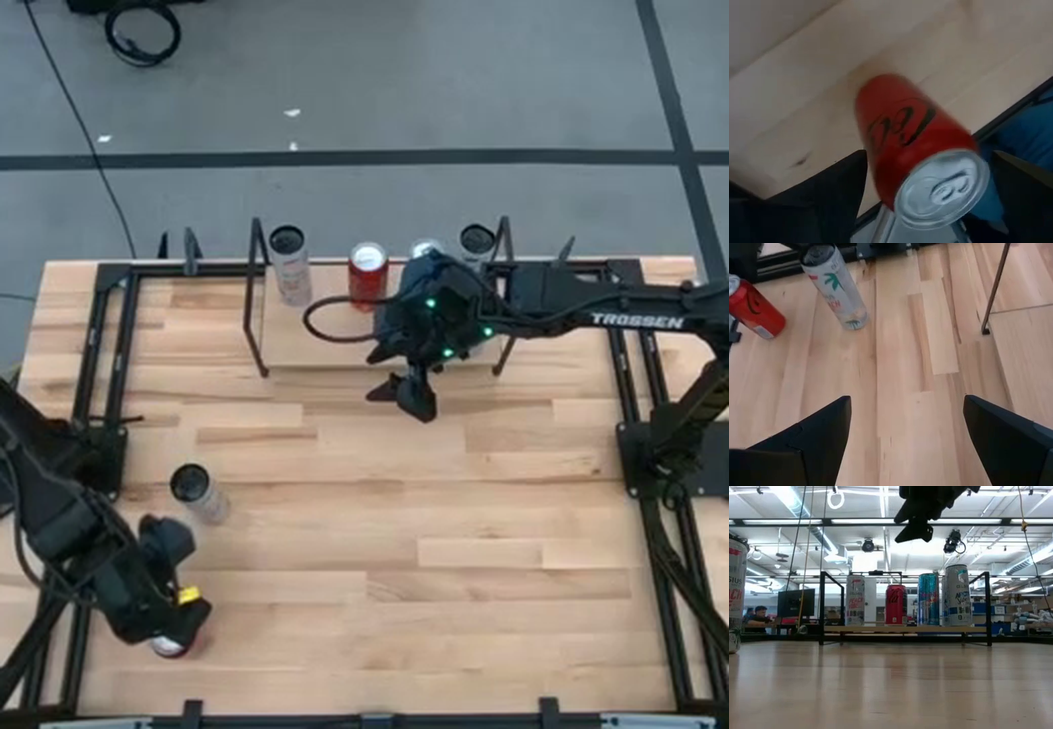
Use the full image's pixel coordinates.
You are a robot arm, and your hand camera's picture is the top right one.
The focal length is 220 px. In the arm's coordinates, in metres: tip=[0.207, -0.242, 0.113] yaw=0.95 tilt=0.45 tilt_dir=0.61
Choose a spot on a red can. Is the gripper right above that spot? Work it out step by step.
Red can: at (912, 148)
Spot straight below the gripper: (922, 148)
Error right in the picture ≈ -0.004 m
Error up in the picture ≈ -0.002 m
Picture right, in the arm's axes = (cos(yaw), sin(yaw)) = (cos(0.95), sin(0.95)) = (0.582, 0.813)
Picture up, in the arm's axes = (-sin(yaw), cos(yaw)) = (-0.813, 0.582)
Move = error right · picture right + error up · picture up = -0.004 · (0.582, 0.813) + (-0.002) · (-0.813, 0.582) = (-0.001, -0.004) m
Target = tip + move = (0.207, -0.242) + (-0.001, -0.004) = (0.206, -0.246) m
Distance to move = √((-0.001)² + (-0.004)²) = 0.004 m
Lined up (within 0.02 m)? 0.004 < 0.02, so yes
